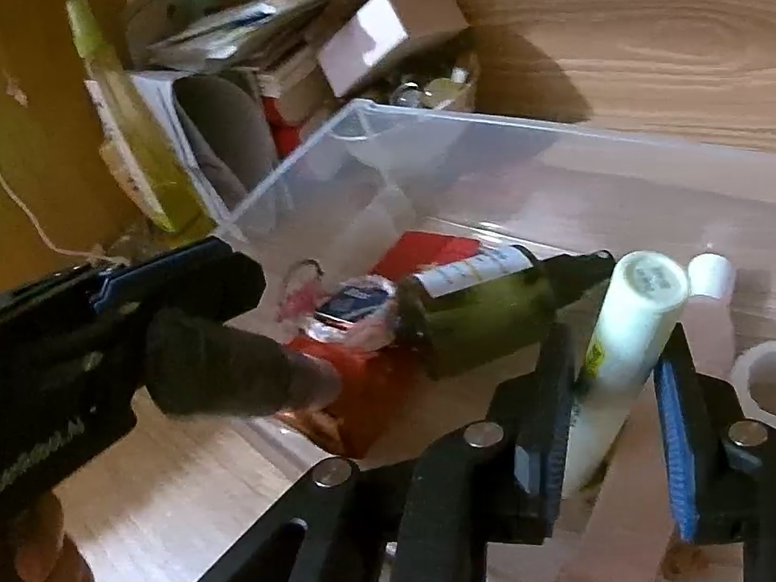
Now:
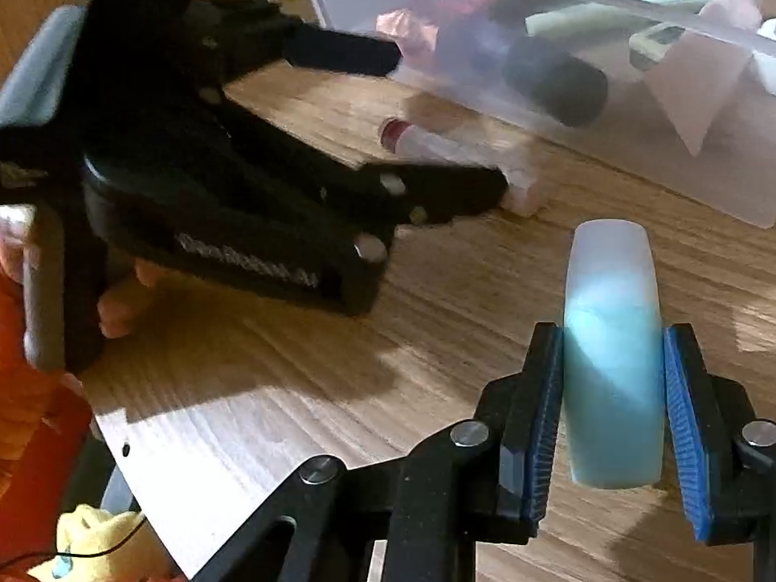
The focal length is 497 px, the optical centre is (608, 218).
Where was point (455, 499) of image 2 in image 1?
on the gripper
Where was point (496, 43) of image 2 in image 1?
hidden
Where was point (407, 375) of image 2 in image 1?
out of view
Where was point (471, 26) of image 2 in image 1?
hidden
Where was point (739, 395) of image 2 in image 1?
on the gripper
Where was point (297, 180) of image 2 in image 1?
moved
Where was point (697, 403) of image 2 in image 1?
on the gripper
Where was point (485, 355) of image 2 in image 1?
out of view
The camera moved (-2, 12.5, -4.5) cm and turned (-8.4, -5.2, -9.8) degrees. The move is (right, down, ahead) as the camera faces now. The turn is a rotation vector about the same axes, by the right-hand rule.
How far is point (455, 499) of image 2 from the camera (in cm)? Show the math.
In image 1: it moves with the camera, so can't triangulate
Depth: about 6.2 cm
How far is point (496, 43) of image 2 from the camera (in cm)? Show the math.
In image 1: hidden, so can't triangulate
Depth: about 17.3 cm
